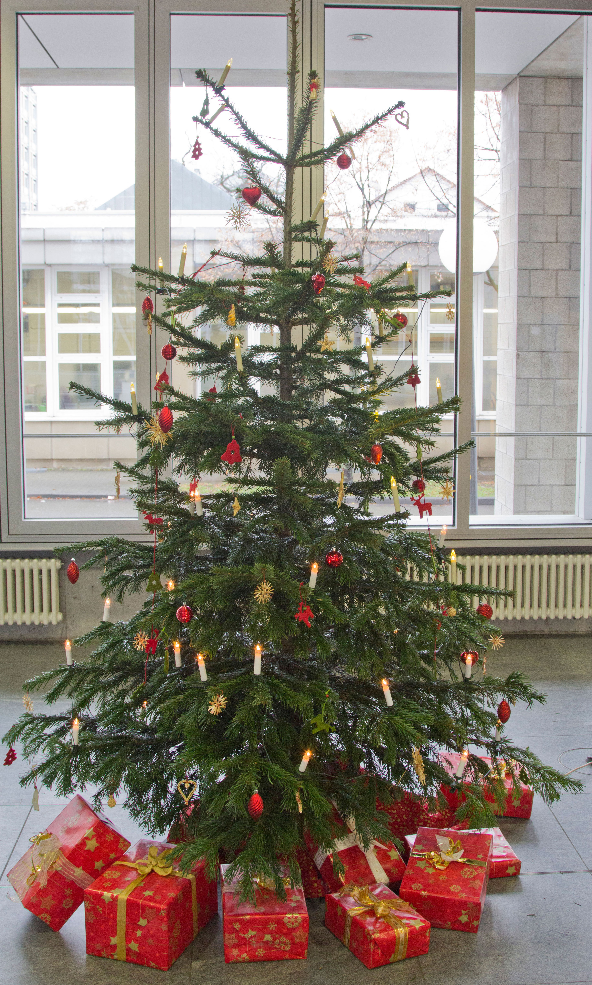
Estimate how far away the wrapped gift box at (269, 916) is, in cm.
198.3
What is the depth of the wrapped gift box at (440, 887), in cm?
214.5
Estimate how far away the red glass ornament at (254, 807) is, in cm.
187.6
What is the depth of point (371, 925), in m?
2.010
